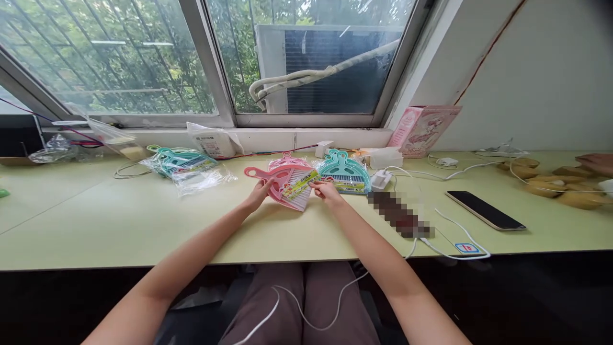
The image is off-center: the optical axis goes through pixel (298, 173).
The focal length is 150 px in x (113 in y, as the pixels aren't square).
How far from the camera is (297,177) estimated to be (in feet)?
1.432

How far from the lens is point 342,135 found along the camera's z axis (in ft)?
2.284

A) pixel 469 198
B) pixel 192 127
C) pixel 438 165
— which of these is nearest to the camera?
pixel 469 198

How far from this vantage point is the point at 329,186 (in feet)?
1.320

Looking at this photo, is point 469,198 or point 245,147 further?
point 245,147

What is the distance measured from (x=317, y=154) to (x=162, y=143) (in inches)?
30.98

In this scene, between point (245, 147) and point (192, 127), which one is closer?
point (192, 127)

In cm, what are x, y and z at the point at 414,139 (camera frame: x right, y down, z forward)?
(49.0, -18.8, 64.2)

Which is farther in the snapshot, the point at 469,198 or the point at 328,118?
the point at 328,118

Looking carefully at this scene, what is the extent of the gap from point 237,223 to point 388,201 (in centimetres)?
39.4

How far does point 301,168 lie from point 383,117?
61.1 centimetres

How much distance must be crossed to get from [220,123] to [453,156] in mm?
1123

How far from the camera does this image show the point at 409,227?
0.328 m

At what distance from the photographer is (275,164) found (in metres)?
0.613

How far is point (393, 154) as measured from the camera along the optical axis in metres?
0.620

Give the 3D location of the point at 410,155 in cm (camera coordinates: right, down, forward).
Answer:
(51.9, -10.9, 70.2)

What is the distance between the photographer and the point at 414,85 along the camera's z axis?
571 millimetres

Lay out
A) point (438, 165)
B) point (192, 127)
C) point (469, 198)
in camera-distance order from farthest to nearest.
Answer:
point (438, 165)
point (192, 127)
point (469, 198)

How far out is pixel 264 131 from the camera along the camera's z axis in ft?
2.271

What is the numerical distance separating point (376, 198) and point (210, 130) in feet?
2.110

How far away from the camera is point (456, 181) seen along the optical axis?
54.7 centimetres

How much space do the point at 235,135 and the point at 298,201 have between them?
42.7cm

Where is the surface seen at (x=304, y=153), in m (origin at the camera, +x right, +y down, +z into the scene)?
(0.032, -0.128, 0.749)
